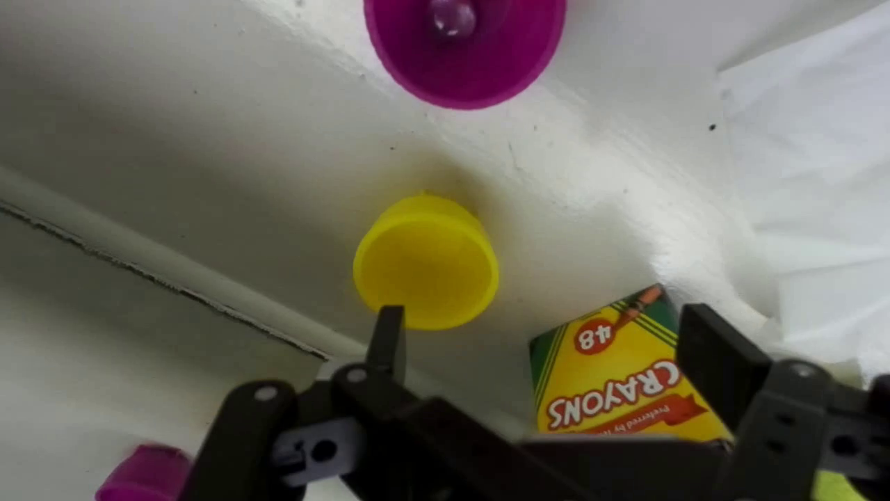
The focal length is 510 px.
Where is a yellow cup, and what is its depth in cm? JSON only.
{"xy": [425, 265], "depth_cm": 20.7}
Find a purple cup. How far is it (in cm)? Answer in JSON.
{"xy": [464, 70], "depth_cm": 16.7}
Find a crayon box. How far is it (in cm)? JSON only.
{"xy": [613, 388], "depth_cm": 21.7}
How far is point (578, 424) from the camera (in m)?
0.216
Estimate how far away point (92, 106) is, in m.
0.205
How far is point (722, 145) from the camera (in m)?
0.199
